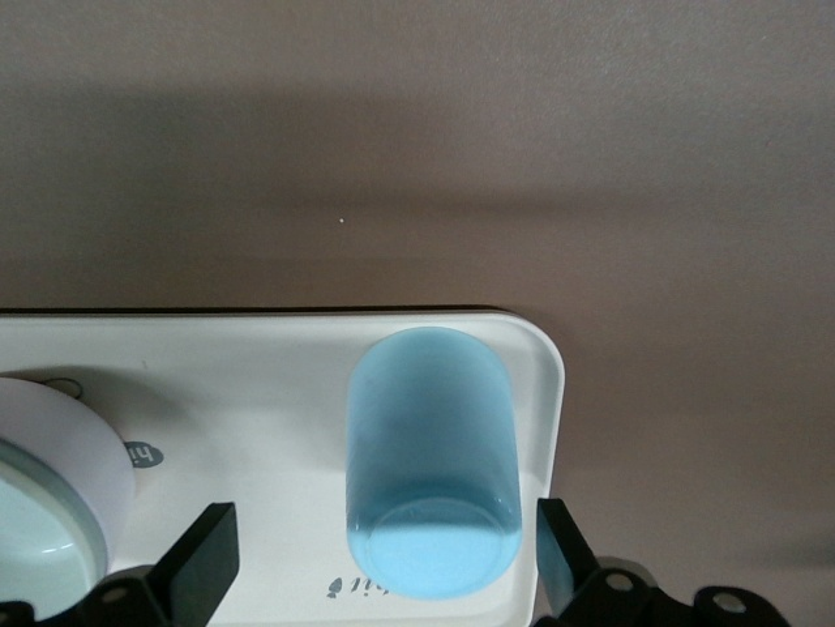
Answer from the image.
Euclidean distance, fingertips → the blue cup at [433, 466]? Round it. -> 3 centimetres
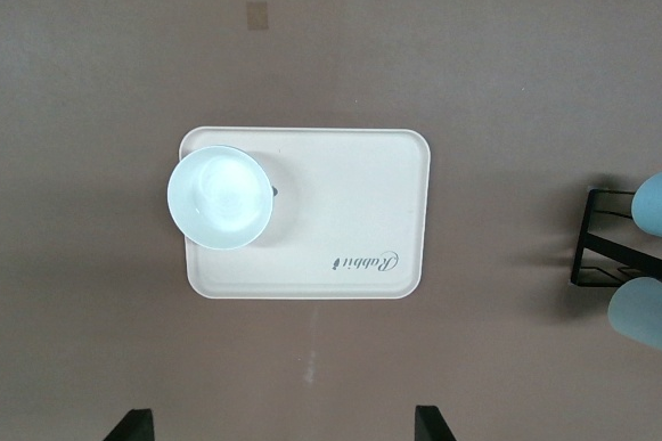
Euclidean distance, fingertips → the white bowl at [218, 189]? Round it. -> 41 centimetres
